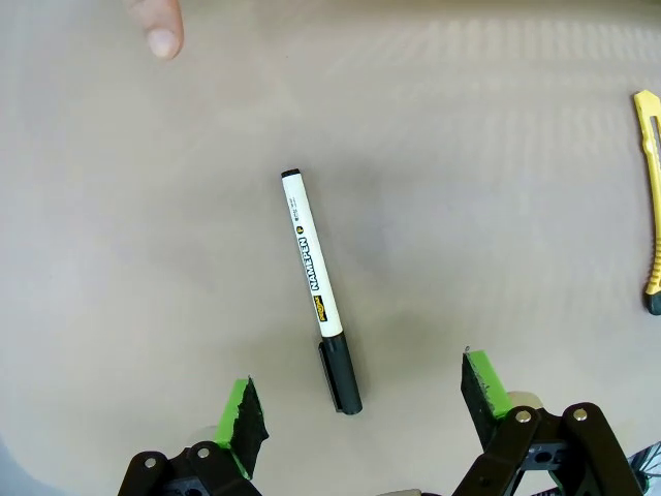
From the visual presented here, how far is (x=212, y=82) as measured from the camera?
0.605 ft

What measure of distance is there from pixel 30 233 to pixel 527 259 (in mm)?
327

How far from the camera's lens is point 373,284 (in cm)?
19.8

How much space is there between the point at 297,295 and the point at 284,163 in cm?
7.0

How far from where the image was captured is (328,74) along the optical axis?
0.180 metres

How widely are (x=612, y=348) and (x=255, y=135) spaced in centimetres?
26.2

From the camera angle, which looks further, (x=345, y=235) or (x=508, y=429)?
(x=345, y=235)

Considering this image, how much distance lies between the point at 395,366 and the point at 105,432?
22.9 centimetres

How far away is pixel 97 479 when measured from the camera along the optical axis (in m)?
0.249

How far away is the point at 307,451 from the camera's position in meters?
0.221

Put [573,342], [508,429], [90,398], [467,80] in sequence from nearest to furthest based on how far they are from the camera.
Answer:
[508,429], [467,80], [573,342], [90,398]

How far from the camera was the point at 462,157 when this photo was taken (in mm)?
182

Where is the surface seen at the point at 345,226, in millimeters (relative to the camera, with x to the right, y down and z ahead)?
(9, -13, 193)

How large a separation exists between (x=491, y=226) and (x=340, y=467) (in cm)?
17.9

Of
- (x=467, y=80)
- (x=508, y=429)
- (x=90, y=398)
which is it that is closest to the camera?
(x=508, y=429)

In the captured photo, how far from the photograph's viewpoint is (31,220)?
0.209 m

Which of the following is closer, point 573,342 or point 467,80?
point 467,80

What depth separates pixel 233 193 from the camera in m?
0.195

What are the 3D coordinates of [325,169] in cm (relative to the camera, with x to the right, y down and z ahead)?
(-0.1, -4.2, 18.9)

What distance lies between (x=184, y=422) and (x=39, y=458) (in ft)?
0.721

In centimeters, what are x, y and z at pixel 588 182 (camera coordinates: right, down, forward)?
(15.1, -4.0, 17.8)

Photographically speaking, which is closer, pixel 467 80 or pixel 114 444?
pixel 467 80

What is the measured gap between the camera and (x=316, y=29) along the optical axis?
6.91 inches
